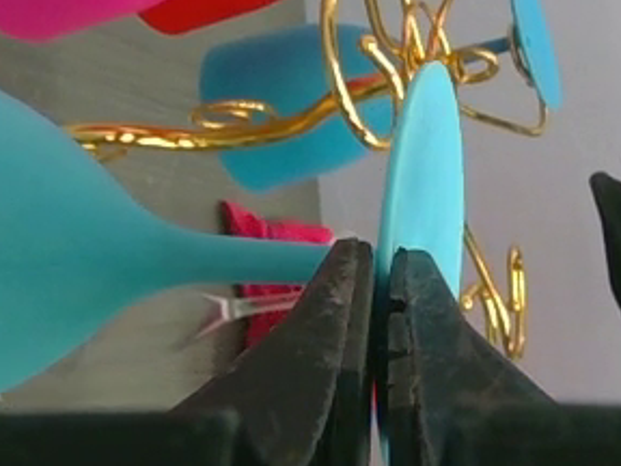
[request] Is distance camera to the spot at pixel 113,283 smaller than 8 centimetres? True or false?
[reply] false
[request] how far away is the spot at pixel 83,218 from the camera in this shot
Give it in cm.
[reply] 14.6 centimetres
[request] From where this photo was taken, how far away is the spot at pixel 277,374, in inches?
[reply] 3.5 inches
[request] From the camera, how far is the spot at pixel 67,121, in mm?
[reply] 652 millimetres
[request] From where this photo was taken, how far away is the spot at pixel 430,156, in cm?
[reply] 16.2 centimetres
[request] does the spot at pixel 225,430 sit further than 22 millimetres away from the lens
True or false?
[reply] true
